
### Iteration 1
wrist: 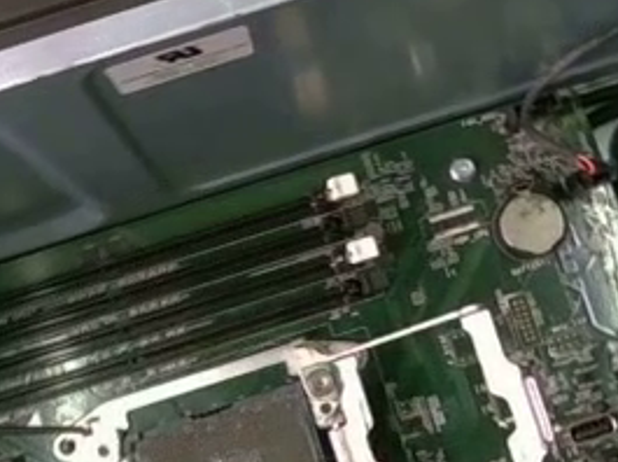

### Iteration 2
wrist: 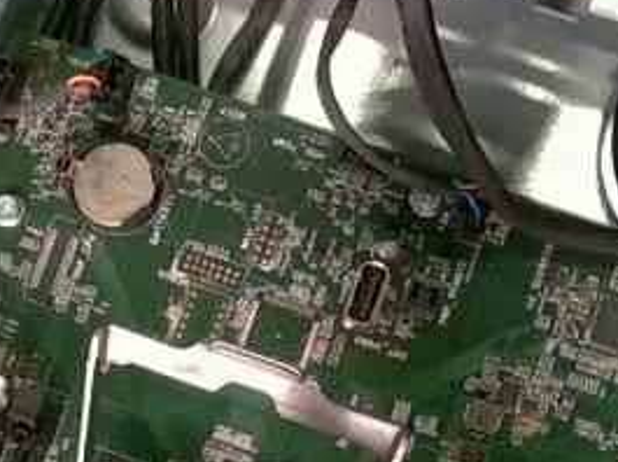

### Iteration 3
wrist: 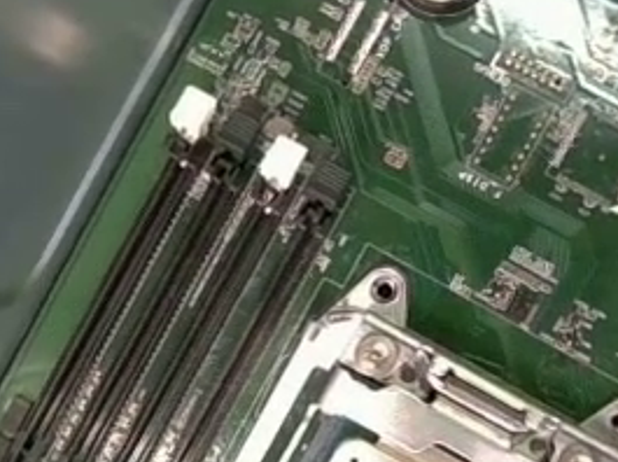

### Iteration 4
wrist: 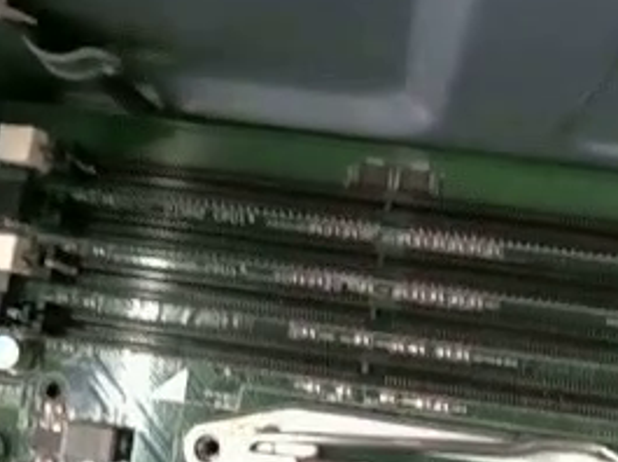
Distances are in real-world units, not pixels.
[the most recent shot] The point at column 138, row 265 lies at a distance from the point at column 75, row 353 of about two centimetres.
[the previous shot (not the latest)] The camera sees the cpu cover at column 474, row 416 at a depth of nineteen centimetres.
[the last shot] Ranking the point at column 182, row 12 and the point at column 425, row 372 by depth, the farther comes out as the point at column 425, row 372.
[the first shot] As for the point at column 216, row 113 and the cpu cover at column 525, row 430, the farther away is the cpu cover at column 525, row 430.
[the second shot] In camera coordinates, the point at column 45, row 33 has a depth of twenty-four centimetres.
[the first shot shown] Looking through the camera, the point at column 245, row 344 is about twenty-nine centimetres away.
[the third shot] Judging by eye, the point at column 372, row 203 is twenty centimetres from the camera.
